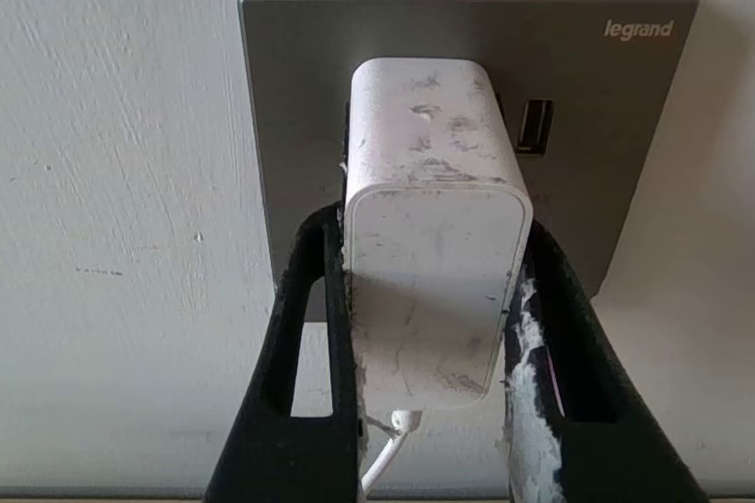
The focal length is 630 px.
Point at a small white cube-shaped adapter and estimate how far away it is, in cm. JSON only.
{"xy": [436, 199], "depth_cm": 10.1}
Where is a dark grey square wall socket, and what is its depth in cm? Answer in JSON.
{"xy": [574, 46], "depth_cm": 13.4}
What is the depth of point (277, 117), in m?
0.144
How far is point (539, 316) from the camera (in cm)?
10.2
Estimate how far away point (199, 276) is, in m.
0.189
